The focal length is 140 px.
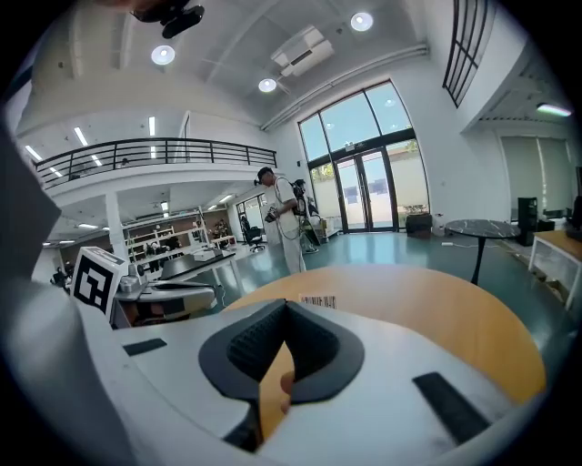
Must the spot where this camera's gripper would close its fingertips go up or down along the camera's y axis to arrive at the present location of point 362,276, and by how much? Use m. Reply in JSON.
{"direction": "down", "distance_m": 0.115}

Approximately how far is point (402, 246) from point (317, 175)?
9.976 ft

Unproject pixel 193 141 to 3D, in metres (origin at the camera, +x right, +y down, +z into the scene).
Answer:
(-2.406, -2.330, 2.706)

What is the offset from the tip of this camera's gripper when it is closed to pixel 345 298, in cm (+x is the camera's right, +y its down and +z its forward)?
(19.2, 16.0, 29.7)

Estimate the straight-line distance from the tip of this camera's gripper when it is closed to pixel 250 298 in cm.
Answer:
56.6

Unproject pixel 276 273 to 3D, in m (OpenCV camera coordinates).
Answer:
(-0.205, 0.737, 2.462)

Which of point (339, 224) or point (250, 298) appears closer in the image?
point (250, 298)

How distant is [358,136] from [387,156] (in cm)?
90.1

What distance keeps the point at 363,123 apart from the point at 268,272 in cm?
426.5

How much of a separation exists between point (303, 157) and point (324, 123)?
123.6 centimetres

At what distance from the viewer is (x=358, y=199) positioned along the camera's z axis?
346.1 centimetres

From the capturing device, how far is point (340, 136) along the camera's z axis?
323.1 cm

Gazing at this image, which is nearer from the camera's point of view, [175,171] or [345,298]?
[345,298]

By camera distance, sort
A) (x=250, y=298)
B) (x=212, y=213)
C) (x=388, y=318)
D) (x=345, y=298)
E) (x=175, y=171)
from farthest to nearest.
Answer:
(x=212, y=213), (x=175, y=171), (x=250, y=298), (x=345, y=298), (x=388, y=318)

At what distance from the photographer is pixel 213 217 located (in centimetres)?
569.9

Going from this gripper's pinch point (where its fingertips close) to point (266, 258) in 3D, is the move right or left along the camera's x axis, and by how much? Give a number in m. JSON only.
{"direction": "left", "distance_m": 0.520}

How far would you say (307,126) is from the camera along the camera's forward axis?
3736mm

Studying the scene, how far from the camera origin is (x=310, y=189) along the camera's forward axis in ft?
13.61

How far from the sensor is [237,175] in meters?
3.42

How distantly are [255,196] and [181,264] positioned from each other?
4.78m

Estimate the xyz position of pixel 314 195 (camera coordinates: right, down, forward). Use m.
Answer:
(0.824, -1.202, 4.228)

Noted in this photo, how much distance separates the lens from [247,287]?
2.17m

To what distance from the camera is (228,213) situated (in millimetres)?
6118

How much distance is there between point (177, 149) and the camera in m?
2.63

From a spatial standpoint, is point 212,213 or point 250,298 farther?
point 212,213

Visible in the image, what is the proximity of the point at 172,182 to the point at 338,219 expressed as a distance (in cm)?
434.2

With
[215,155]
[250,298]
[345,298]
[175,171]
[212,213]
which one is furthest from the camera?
[212,213]
